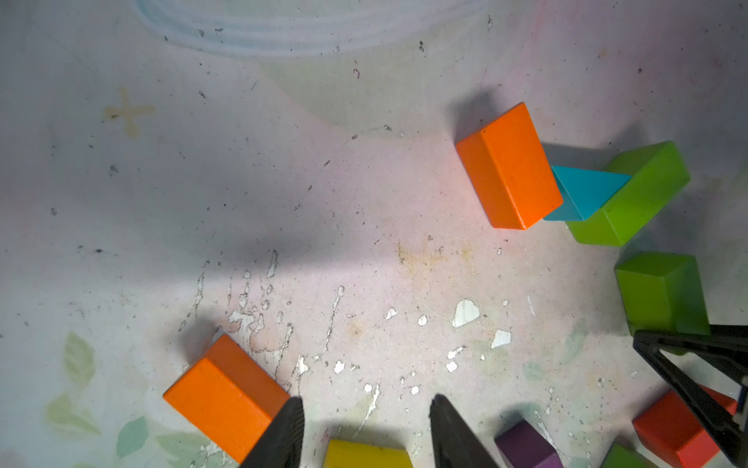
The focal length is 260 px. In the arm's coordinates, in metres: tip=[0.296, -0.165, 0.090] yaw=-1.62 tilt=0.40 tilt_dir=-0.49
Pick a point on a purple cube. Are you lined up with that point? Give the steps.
Purple cube: at (526, 451)
Spot straight below the gripper: (346, 314)
Offset right in the image ≈ 0.123 m
Offset up in the image ≈ -0.094 m
Image right, in the arm's axes = (cos(yaw), sin(yaw)) = (cos(-1.62), sin(-1.62)) = (-0.049, -0.999)
Image up, in the arm's axes = (-sin(yaw), cos(yaw)) = (0.999, -0.049)
Move = offset right × image right + offset up × image up = 0.123 × (-0.049, -0.999) + (-0.094) × (0.999, -0.049) = (-0.100, -0.118) m
Target = tip + move = (0.296, -0.165) + (-0.100, -0.118) = (0.196, -0.283) m
Length of the move = √((-0.100)² + (-0.118)²) = 0.155 m
Lined up (within 0.02 m)? 0.155 ≥ 0.02, so no
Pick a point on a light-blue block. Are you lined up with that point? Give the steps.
Light-blue block: at (588, 189)
Spot straight below the gripper: (346, 314)
Offset right in the image ≈ 0.141 m
Offset up in the image ≈ 0.074 m
Image right, in the arm's axes = (cos(yaw), sin(yaw)) = (cos(-1.62), sin(-1.62)) = (-0.049, -0.999)
Image up, in the arm's axes = (-sin(yaw), cos(yaw)) = (0.999, -0.049)
Move = offset right × image right + offset up × image up = 0.141 × (-0.049, -0.999) + 0.074 × (0.999, -0.049) = (0.067, -0.144) m
Target = tip + move = (0.296, -0.165) + (0.067, -0.144) = (0.363, -0.309) m
Length of the move = √(0.067² + (-0.144)²) = 0.159 m
Lined up (within 0.02 m)? 0.159 ≥ 0.02, so no
